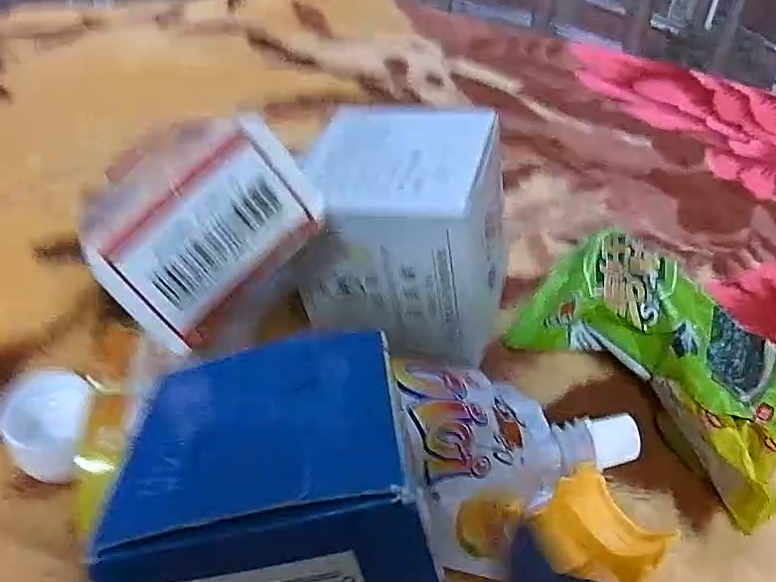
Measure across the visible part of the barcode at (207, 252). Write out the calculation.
True span ≈ 3.5 cm
Edges: (164, 297), (272, 185)
Span in the image = √((272 − 164)² + (297 − 185)²) = 156 px
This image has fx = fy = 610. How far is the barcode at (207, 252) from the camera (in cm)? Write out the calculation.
Distance = focal length × true span / span in the image = 610 × 3.5 / 156 = 13.7 cm
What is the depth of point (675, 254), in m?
0.285
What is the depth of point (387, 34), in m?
0.434
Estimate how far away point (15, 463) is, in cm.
17.0
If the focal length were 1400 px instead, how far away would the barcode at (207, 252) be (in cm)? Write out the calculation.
Distance = focal length × true span / span in the image = 1400 × 3.5 / 156 = 31.4 cm
